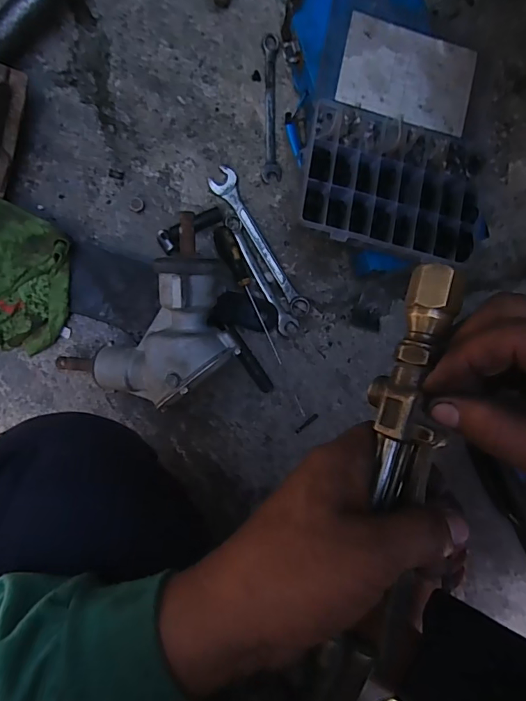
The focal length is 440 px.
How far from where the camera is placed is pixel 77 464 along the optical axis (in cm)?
23.9

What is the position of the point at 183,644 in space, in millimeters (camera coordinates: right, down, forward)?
(-31, 113, 168)

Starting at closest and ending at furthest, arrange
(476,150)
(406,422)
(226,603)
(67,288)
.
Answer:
(226,603)
(406,422)
(476,150)
(67,288)

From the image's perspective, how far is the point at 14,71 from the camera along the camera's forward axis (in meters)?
0.475

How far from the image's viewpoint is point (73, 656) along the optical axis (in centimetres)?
16.9

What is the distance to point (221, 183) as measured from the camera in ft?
1.766

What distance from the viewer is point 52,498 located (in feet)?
0.739

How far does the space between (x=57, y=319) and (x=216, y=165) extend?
27.0 cm

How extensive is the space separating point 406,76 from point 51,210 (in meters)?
0.439

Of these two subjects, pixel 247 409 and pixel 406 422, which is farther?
pixel 247 409

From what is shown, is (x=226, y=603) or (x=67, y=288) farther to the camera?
(x=67, y=288)

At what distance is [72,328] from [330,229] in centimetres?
33.2

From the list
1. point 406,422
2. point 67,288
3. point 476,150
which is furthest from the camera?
point 67,288

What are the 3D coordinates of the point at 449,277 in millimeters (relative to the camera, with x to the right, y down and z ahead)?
(94, -37, 218)

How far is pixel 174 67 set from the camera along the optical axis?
1.642ft

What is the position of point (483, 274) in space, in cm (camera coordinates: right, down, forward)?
(29.1, -10.1, 57.6)

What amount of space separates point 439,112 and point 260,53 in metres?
0.220

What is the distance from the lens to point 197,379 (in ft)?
1.404

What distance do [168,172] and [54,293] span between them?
0.665 ft

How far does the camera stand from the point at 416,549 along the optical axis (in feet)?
0.597

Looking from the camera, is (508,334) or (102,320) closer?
(508,334)

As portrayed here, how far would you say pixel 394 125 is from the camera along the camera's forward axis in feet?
1.486

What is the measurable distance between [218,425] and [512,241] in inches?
17.89
